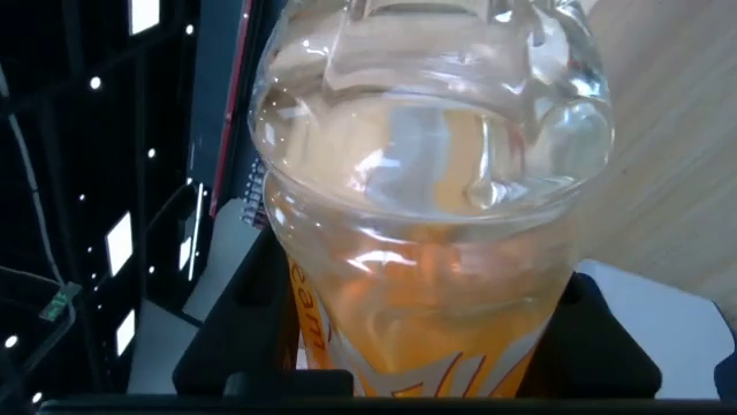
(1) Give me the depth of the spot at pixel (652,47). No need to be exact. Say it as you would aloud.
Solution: Twelve inches
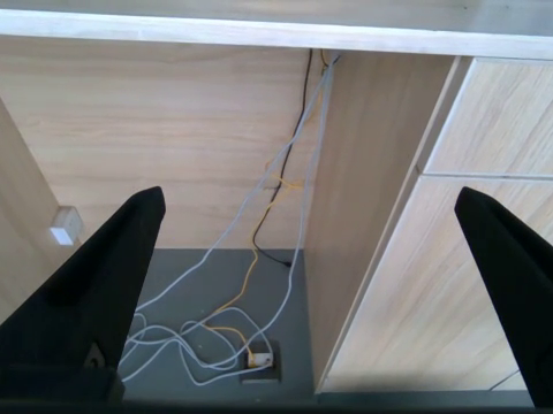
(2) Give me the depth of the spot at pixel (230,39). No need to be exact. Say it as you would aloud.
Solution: Twelve inches
